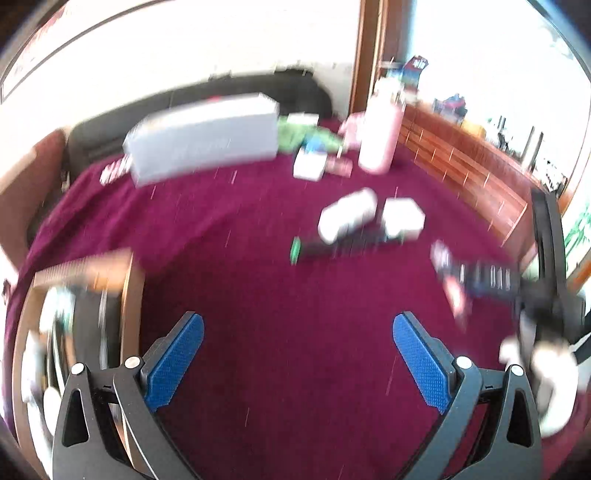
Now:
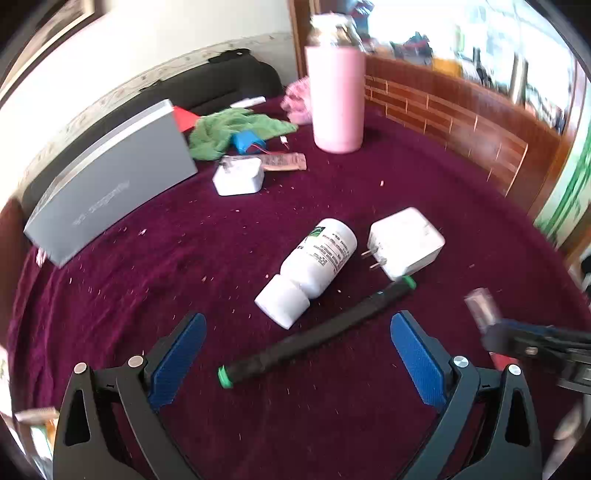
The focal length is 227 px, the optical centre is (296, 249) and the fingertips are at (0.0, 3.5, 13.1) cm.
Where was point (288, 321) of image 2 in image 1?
[335, 236]
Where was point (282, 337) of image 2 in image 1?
[329, 245]
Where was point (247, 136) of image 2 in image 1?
[315, 143]
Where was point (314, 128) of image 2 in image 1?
[360, 152]
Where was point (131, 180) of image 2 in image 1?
[232, 140]
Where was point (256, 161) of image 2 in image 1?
[324, 157]
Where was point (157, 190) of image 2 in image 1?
[246, 156]
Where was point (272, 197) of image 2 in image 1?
[327, 186]
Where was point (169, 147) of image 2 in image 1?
[267, 131]
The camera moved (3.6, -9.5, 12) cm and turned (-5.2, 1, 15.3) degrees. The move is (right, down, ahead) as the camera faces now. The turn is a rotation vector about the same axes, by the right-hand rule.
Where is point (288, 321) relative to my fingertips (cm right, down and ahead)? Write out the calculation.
Match in image 1: (335, 236)
Lens distortion: small
Without the rotation = (335, 236) rotated by (5.2, -1, -15.3) degrees = (324, 206)
Shift in y = 206 - 321 = -115 px
Pixels from centre = 206 - 249 = -43 px
Depth = (focal length * move down - pixels from centre * move ahead) / shift = (227 * (-9.5) - (-43) * 12) / (-115) = (-2156.5 - (-516)) / (-115) = -1640.5 / (-115) = 14.3 cm
Right of the camera: about -0.5 cm
Down from the camera: about 4.7 cm
Offset = (right, down, depth) - fingertips = (-0.5, 4.7, 14.3) - (0.0, 3.5, 13.1) = (-0.5, 1.2, 1.2) cm
Between the fingers? maybe
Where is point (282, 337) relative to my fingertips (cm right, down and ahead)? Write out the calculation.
Match in image 1: (329, 245)
Lens distortion: small
Without the rotation = (329, 245) rotated by (5.2, -1, -15.3) degrees = (320, 216)
Shift in y = 216 - 337 = -121 px
Pixels from centre = 216 - 249 = -33 px
Depth = (focal length * move down - pixels from centre * move ahead) / shift = (227 * (-9.5) - (-33) * 12) / (-121) = (-2156.5 - (-396)) / (-121) = -1760.5 / (-121) = 14.5 cm
Right of the camera: about -1.0 cm
Down from the camera: about 5.9 cm
Offset = (right, down, depth) - fingertips = (-1.0, 5.9, 14.5) - (0.0, 3.5, 13.1) = (-1.0, 2.4, 1.4) cm
Between the fingers? no
